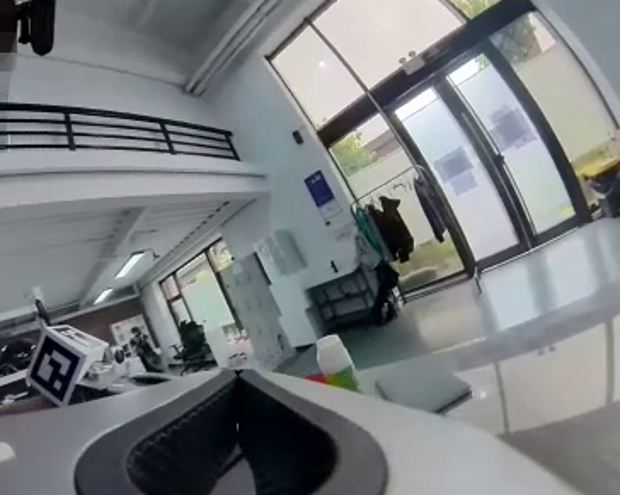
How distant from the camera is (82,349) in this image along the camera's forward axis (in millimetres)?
180

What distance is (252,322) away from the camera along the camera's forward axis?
12.825 feet

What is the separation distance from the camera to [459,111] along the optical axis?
9.528ft

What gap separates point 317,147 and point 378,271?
1.841m

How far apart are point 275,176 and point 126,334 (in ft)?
15.466

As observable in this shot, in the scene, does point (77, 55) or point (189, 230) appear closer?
point (77, 55)

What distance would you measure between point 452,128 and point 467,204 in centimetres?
94.2

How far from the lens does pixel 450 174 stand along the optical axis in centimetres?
311.0

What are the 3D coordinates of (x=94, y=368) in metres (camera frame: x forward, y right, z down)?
(0.194, -0.218, 0.133)

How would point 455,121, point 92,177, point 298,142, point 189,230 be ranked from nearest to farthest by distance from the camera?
point 92,177 < point 455,121 < point 298,142 < point 189,230

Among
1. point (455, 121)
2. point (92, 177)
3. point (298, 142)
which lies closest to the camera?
point (92, 177)

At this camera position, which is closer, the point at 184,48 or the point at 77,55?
the point at 77,55

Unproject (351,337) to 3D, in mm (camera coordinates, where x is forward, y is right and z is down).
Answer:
(3128, 532, 1091)

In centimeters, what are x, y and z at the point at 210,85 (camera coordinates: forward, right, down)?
(393.1, -165.7, -295.9)

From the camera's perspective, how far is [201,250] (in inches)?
197.53

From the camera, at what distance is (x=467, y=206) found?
3090mm

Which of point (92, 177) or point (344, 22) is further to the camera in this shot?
point (344, 22)

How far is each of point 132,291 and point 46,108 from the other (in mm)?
4580

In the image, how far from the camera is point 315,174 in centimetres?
356.1

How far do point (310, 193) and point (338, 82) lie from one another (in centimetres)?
166.0

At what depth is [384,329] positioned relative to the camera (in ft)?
9.697

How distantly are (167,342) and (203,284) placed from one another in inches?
59.92

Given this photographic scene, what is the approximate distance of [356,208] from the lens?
337.3 centimetres
